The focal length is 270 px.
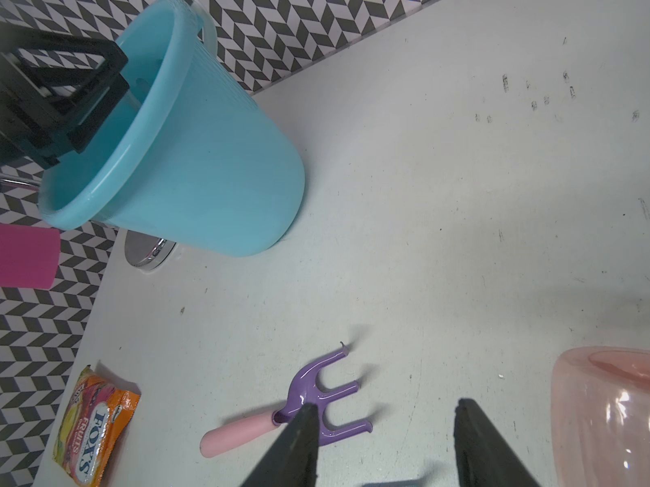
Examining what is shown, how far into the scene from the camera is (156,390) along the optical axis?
41.9cm

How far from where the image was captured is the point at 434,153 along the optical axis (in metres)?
0.279

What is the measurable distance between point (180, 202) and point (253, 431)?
0.221 m

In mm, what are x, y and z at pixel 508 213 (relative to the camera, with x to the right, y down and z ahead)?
(161, -25, 217)

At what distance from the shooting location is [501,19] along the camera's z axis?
0.932 ft

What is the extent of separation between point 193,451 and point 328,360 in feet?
0.695

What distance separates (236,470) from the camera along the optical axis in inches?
11.76

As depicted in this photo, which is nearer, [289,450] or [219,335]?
[289,450]

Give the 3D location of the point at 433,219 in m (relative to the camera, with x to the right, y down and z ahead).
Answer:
(0.109, -0.022, 0.255)

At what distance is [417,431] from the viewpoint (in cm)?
20.6

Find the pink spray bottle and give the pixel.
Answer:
[642,421]

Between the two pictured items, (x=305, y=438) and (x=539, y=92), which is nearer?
(x=305, y=438)

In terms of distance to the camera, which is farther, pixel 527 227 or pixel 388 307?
pixel 388 307

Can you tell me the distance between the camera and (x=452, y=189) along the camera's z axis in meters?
0.254

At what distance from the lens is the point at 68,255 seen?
62.6 cm

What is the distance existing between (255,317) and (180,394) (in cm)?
14.9

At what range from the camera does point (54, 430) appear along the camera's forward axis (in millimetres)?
567

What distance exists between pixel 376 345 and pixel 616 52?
322 millimetres
